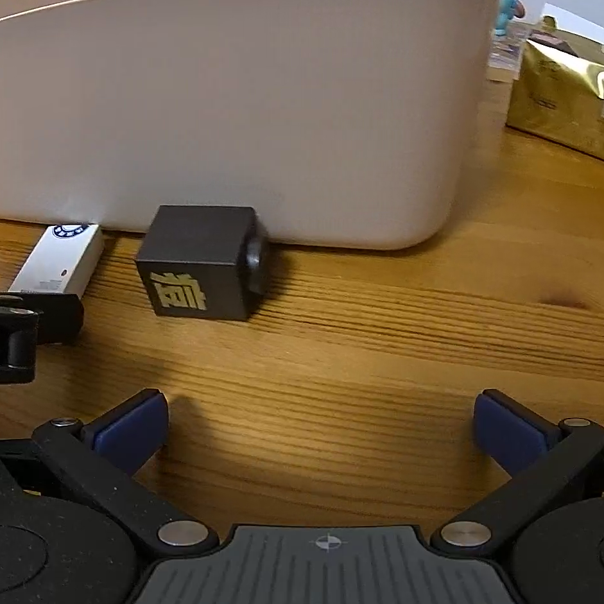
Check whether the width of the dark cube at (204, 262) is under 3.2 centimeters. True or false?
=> false
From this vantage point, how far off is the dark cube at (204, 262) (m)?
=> 0.16 meters.
